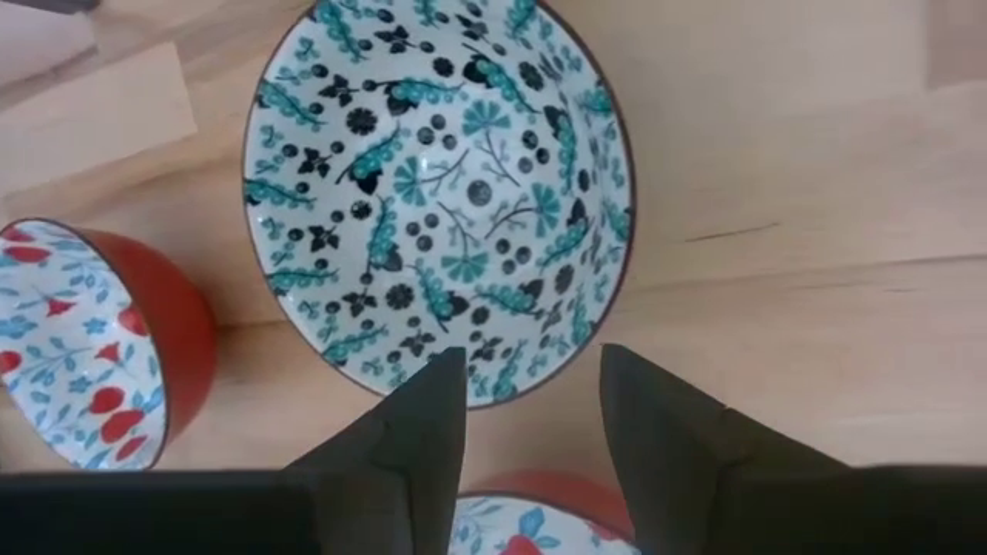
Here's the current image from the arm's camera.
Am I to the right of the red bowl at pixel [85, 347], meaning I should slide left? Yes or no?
yes

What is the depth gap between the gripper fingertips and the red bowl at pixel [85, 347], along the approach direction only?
13.4cm

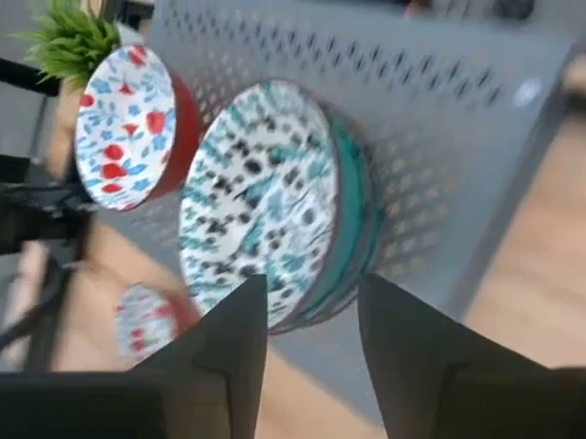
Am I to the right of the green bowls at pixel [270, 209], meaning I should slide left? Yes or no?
yes

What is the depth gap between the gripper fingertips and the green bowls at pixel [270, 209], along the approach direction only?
12.2cm

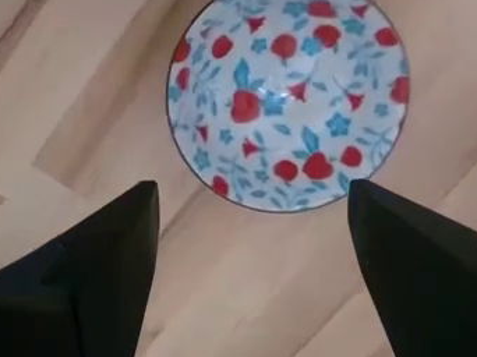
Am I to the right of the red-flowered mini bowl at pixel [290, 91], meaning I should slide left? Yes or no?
no

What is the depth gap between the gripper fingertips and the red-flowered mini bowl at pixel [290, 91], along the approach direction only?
16.0cm

